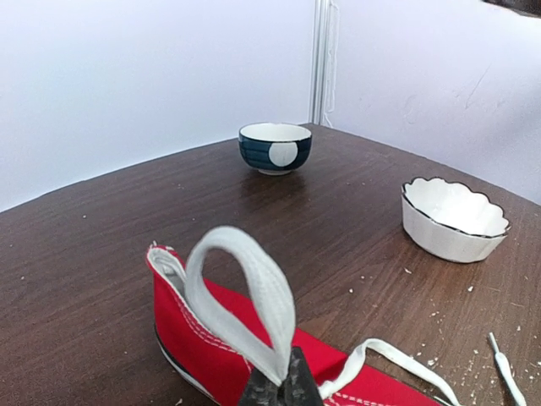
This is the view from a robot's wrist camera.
The depth of the point at (280, 129) is 18.4 inches.
The depth of the point at (512, 326) is 7.0 inches.
The depth of the point at (146, 373) is 6.0 inches.
The depth of the point at (186, 102) is 20.4 inches.
The depth of the point at (107, 383) is 5.6 inches.
